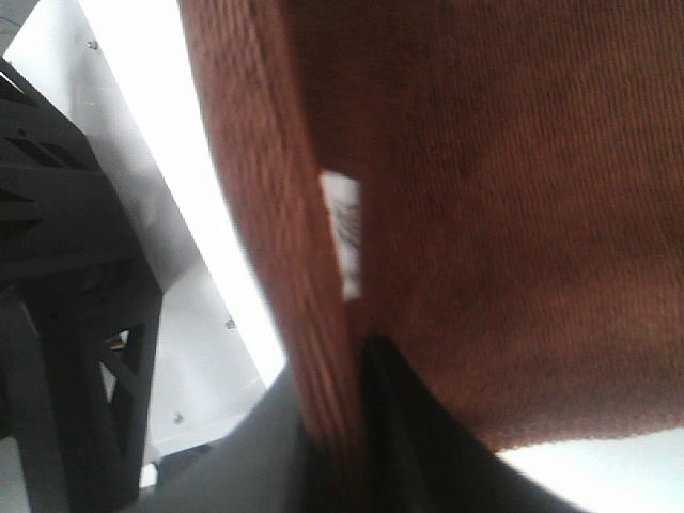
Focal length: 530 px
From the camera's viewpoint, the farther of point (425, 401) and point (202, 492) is point (425, 401).
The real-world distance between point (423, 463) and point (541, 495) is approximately 0.6 inches.
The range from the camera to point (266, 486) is 2.6 inches.
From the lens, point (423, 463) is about 2.8 inches away.
